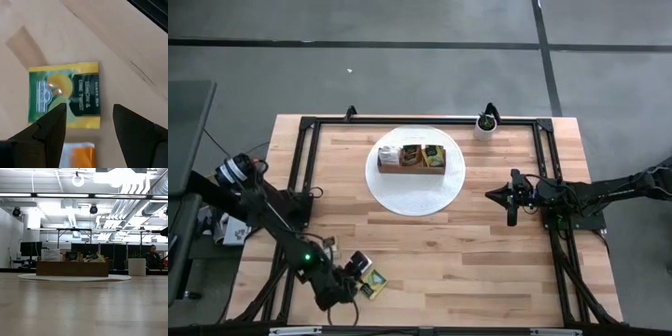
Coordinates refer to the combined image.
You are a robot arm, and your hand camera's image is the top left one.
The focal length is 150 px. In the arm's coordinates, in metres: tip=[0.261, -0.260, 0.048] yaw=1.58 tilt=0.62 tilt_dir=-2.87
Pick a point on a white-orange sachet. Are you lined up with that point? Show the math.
White-orange sachet: pixel (79, 155)
Where the gripper would land if lowered vertically: (97, 115)
Offset right in the picture ≈ -0.019 m
Offset up in the picture ≈ -0.038 m
Picture right, in the arm's axes = (cos(yaw), sin(yaw)) = (cos(1.58), sin(1.58)) = (-0.009, 1.000)
Picture up, in the arm's axes = (-sin(yaw), cos(yaw)) = (-1.000, -0.009)
Move = offset right * picture right + offset up * picture up = -0.019 * (-0.009, 1.000) + (-0.038) * (-1.000, -0.009) = (0.038, -0.019) m
Target = tip + move = (0.261, -0.260) + (0.038, -0.019) = (0.299, -0.279) m
Length of the move = sqrt(0.038^2 + (-0.019)^2) = 0.042 m
Lined up (within 0.02 m)? 0.042 >= 0.02, so no
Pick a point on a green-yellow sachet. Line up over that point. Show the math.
Green-yellow sachet: pixel (65, 95)
Where the gripper would land if lowered vertically: (97, 115)
Offset right in the picture ≈ -0.033 m
Offset up in the picture ≈ 0.021 m
Picture right, in the arm's axes = (cos(yaw), sin(yaw)) = (cos(1.58), sin(1.58)) = (-0.009, 1.000)
Picture up, in the arm's axes = (-sin(yaw), cos(yaw)) = (-1.000, -0.009)
Move = offset right * picture right + offset up * picture up = -0.033 * (-0.009, 1.000) + 0.021 * (-1.000, -0.009) = (-0.021, -0.033) m
Target = tip + move = (0.261, -0.260) + (-0.021, -0.033) = (0.240, -0.293) m
Length of the move = sqrt((-0.021)^2 + (-0.033)^2) = 0.039 m
Lined up before moving (within 0.02 m)? 0.039 >= 0.02, so no
